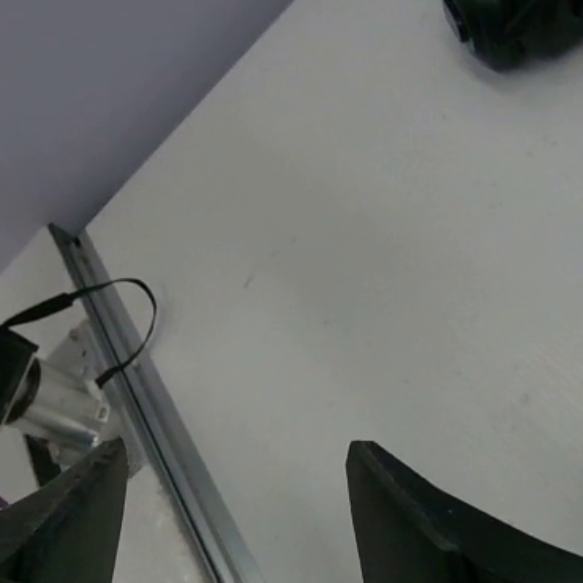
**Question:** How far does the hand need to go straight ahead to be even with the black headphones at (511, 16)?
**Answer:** approximately 14.5 inches

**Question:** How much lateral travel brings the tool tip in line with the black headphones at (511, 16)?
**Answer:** 7.4 inches to the right

